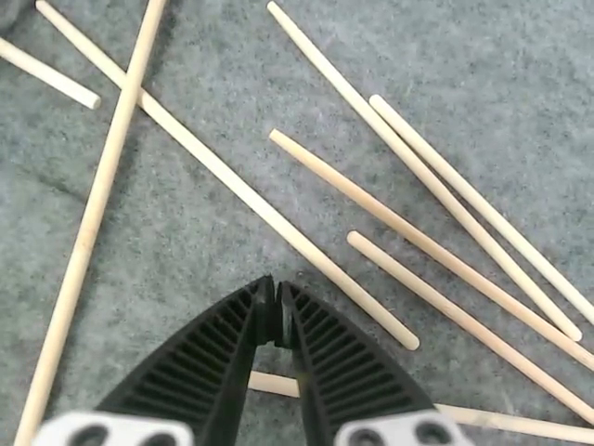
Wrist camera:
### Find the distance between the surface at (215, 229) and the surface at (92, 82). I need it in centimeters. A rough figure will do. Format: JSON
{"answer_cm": 7}

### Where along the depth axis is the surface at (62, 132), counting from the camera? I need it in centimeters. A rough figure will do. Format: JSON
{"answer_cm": 15}

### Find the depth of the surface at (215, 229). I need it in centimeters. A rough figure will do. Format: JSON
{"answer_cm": 16}

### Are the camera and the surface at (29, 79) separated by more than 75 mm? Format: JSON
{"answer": true}

